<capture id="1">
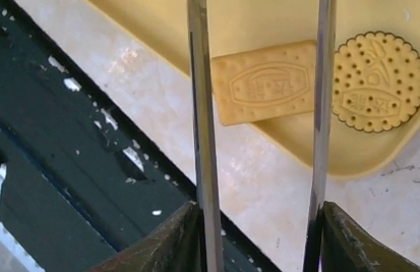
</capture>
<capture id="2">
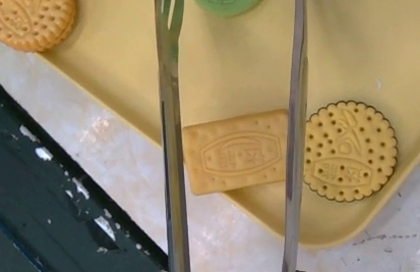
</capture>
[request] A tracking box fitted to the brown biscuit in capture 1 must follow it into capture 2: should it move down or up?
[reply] down
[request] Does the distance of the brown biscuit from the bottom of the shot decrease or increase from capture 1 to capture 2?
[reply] decrease
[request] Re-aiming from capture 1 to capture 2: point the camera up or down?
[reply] up
